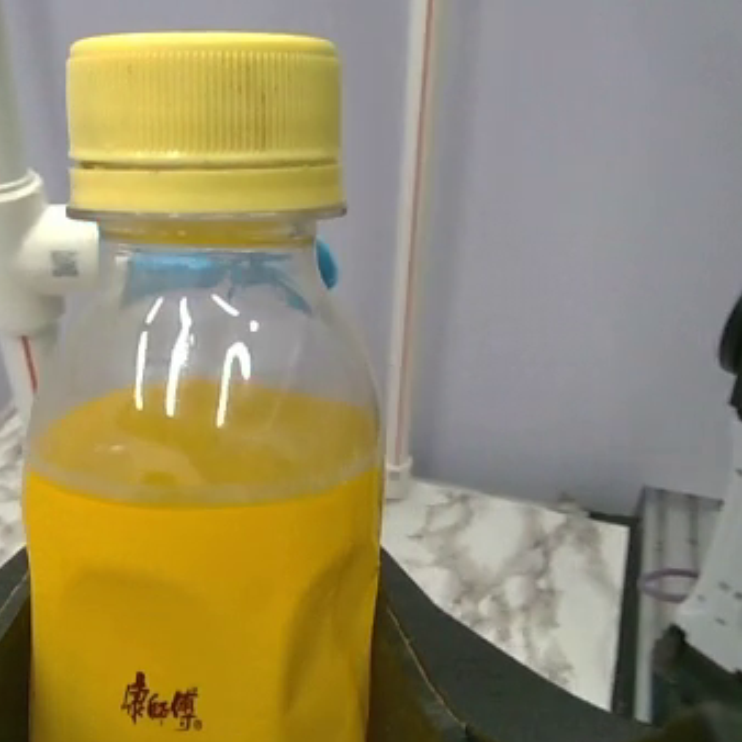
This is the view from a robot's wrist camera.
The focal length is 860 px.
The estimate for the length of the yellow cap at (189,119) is 3 cm.
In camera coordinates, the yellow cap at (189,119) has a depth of 8 cm.
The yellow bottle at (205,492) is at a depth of 9 cm.
